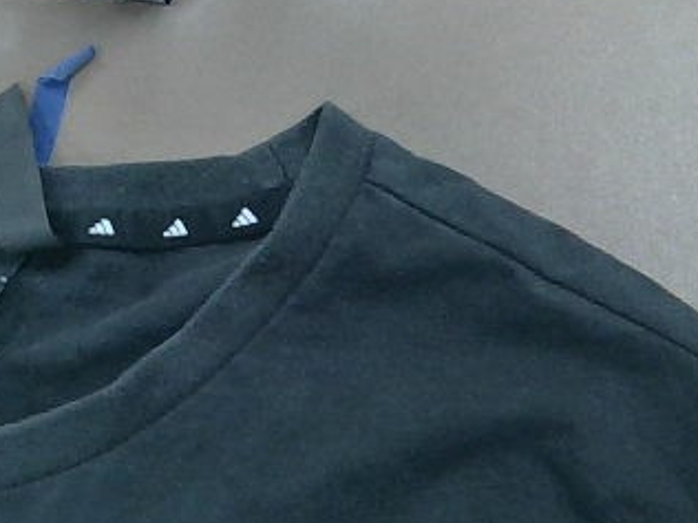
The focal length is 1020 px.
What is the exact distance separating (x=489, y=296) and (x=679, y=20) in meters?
0.097

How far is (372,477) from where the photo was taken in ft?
0.807

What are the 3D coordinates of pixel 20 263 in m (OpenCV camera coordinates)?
(-0.088, 0.000, 0.269)

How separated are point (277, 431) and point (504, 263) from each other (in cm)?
7.0

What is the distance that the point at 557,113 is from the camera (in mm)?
283

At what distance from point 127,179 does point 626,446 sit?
0.472 ft

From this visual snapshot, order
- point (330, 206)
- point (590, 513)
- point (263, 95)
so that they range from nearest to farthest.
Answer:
point (590, 513) → point (330, 206) → point (263, 95)

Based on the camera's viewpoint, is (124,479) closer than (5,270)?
Yes

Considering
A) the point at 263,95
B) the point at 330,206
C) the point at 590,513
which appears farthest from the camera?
the point at 263,95

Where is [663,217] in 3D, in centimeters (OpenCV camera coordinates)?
(7.9, -1.1, 27.1)

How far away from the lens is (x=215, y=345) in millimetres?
256

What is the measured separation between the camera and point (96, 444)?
247mm

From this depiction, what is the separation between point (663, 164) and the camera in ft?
0.908

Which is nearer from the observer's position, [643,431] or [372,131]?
[643,431]

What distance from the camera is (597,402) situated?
250mm

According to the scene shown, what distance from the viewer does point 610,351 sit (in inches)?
9.95

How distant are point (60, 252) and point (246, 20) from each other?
0.086 metres

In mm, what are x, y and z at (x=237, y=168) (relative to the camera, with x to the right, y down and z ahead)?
(-30, -25, 276)

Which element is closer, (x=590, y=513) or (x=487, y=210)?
(x=590, y=513)

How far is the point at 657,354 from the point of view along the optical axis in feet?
0.825

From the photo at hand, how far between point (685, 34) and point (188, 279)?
0.149 m

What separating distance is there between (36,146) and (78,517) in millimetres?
108

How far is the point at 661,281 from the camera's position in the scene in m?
0.266
